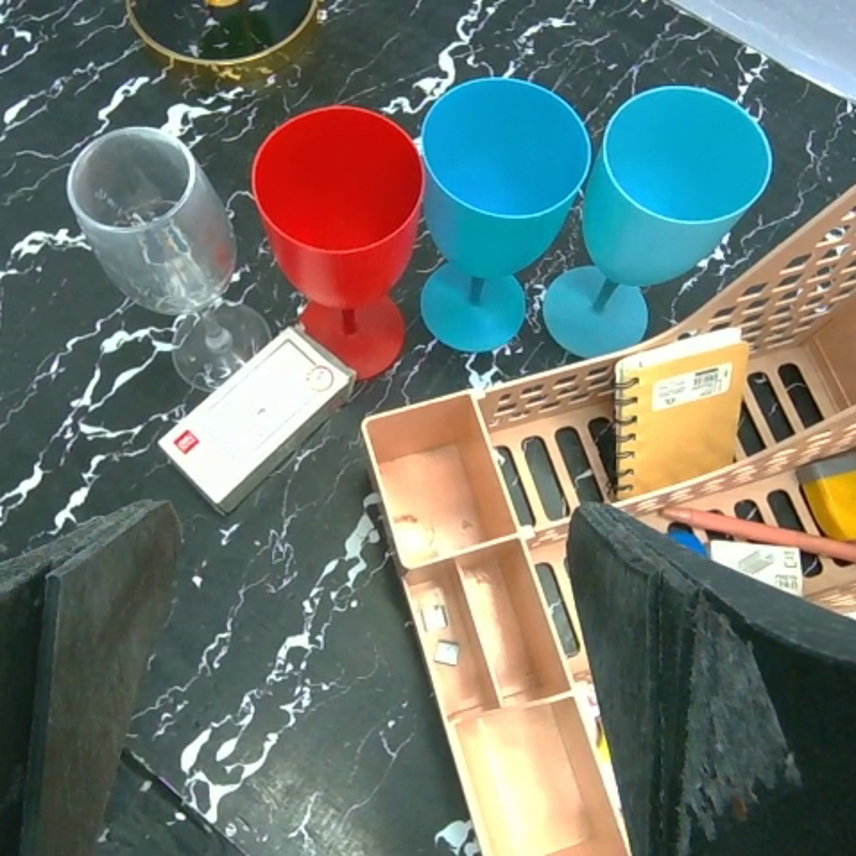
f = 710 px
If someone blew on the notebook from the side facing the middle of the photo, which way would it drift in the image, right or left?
right
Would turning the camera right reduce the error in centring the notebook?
yes
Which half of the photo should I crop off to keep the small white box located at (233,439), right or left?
right
